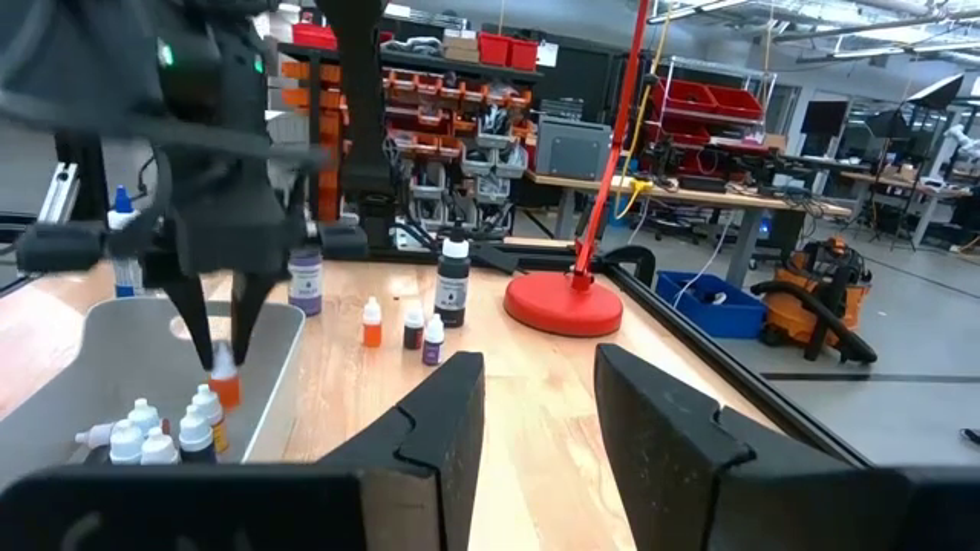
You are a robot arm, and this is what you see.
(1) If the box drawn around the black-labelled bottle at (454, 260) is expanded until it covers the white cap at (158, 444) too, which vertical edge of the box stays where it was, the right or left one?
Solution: right
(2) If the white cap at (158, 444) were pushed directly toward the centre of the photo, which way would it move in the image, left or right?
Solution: right
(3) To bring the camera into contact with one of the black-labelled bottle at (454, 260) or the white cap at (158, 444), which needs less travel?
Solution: the white cap
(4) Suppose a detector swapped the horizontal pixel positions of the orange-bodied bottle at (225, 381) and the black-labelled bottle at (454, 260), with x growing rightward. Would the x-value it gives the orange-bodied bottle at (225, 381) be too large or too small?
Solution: too large
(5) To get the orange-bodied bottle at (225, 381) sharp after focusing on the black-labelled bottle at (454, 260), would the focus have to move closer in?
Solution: yes
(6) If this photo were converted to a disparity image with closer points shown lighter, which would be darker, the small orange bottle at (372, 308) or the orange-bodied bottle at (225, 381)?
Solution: the small orange bottle
